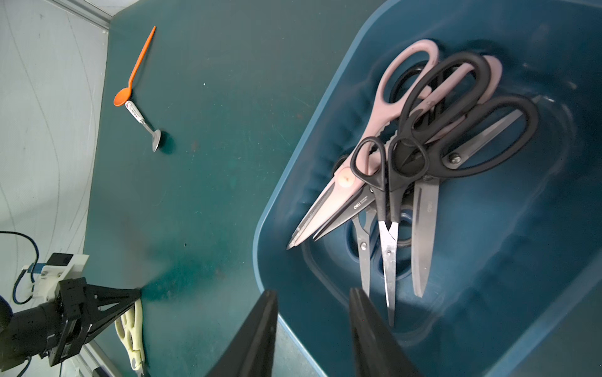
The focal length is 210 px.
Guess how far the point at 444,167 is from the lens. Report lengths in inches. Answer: about 5.8 inches
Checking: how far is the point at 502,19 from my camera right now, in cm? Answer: about 12.7 centimeters
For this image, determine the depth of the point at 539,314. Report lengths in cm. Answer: about 10.1 centimeters
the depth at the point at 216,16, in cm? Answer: about 34.6 centimeters
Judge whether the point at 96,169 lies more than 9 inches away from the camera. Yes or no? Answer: yes
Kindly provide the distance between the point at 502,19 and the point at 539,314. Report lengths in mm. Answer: about 153 millimeters
